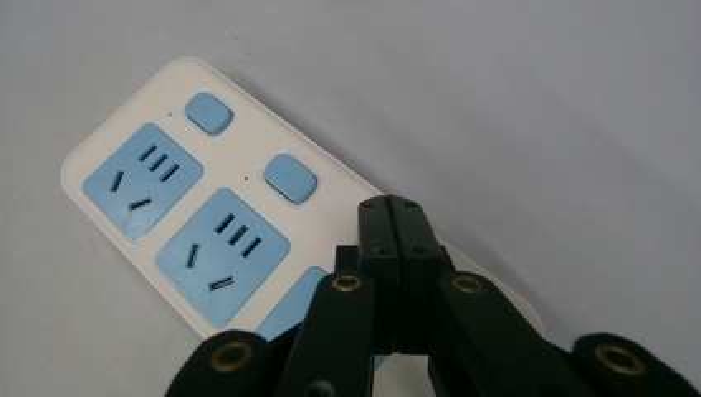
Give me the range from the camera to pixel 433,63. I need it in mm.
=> 161 mm
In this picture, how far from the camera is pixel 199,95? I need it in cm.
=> 13.1 cm
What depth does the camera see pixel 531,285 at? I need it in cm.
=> 12.9 cm
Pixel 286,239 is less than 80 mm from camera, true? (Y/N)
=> N
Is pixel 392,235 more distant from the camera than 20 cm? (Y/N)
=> N
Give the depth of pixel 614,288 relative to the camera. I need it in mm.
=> 125 mm
